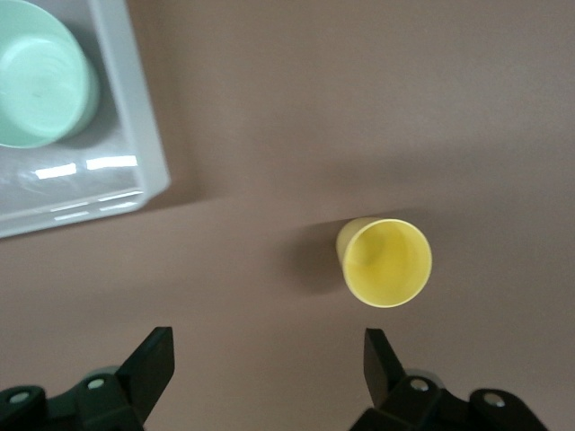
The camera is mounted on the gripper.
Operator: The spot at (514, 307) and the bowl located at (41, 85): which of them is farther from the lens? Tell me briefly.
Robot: Probably the spot at (514, 307).
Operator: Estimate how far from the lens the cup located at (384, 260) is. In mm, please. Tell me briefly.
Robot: Roughly 365 millimetres from the viewpoint.
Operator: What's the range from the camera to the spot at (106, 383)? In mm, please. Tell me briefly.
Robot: Roughly 107 millimetres.
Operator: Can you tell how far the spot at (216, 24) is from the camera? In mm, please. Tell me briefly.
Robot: It's 332 millimetres away.
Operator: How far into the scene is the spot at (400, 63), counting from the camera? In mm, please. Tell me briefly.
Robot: I'd estimate 348 millimetres.
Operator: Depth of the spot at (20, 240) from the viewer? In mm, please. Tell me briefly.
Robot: About 351 millimetres.
